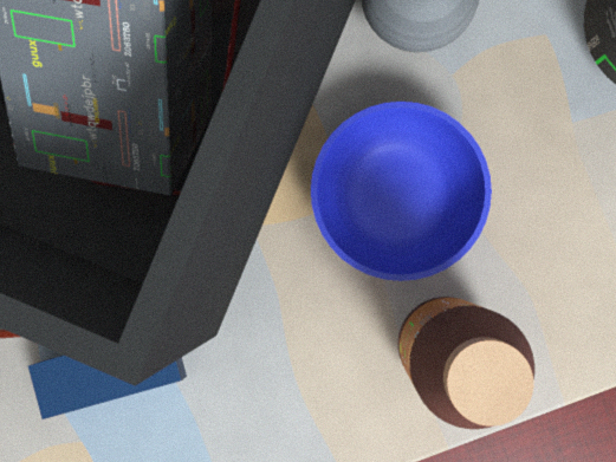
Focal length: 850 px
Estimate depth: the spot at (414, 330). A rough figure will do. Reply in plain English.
It's roughly 37 cm from the lens.
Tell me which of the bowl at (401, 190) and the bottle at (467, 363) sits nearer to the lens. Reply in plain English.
The bottle is in front.
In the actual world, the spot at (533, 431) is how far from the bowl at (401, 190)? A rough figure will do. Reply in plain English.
Straight line: 82 cm.
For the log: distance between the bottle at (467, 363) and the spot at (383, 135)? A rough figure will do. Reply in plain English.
That's roughly 16 cm.
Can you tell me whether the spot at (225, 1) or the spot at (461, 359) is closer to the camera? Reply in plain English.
Going with the spot at (461, 359).
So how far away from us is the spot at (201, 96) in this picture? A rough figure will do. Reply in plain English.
It's roughly 40 cm from the lens.
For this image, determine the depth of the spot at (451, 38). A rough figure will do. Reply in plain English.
It's roughly 40 cm from the lens.
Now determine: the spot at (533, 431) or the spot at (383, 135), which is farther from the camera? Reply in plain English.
The spot at (533, 431) is the more distant one.
